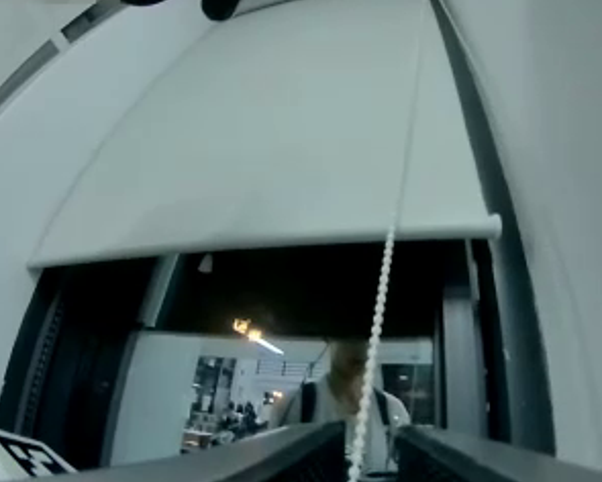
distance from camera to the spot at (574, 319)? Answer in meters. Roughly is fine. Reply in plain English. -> The spot at (574, 319) lies at roughly 0.14 m from the camera.
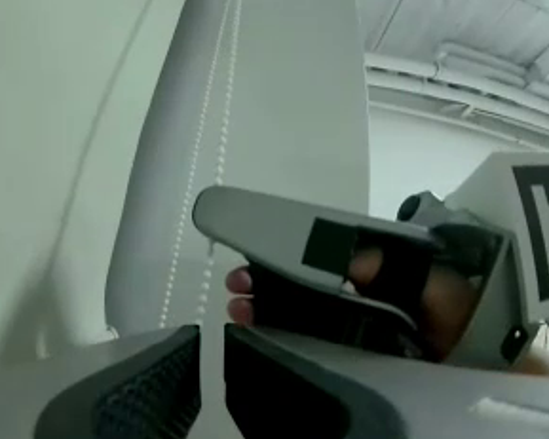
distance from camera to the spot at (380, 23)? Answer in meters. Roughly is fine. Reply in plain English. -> The spot at (380, 23) lies at roughly 1.74 m from the camera.
